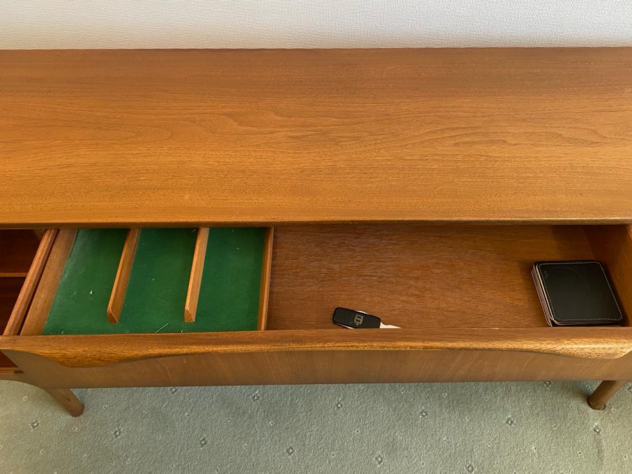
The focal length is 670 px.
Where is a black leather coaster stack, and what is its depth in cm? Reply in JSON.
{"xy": [576, 293], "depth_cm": 83.4}
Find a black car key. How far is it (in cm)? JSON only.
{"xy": [358, 320], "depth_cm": 83.4}
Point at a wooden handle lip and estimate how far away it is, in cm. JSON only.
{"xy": [322, 342], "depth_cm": 71.0}
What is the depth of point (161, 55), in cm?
87.6
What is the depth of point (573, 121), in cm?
80.3
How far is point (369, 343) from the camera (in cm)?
71.1
